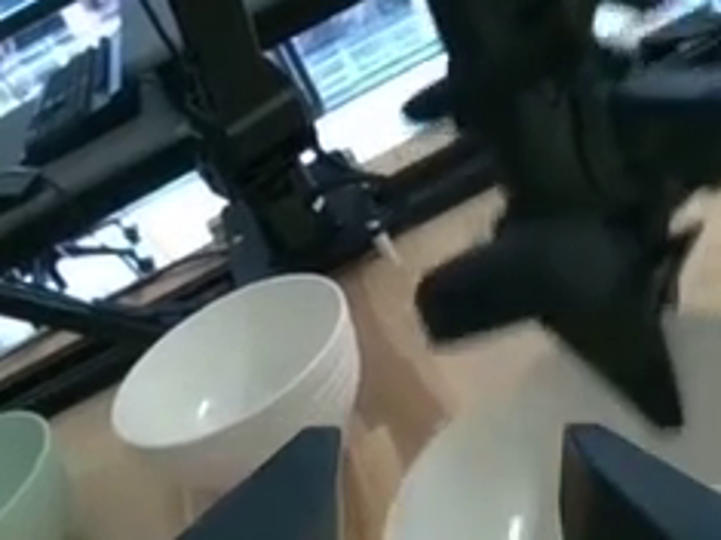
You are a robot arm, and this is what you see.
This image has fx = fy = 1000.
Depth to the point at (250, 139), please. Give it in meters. 0.705 m
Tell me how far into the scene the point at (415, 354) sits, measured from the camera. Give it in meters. 0.631 m
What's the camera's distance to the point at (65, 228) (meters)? 1.126 m
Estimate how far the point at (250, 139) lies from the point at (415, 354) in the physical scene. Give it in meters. 0.198 m
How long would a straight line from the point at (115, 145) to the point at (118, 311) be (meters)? 0.405 m
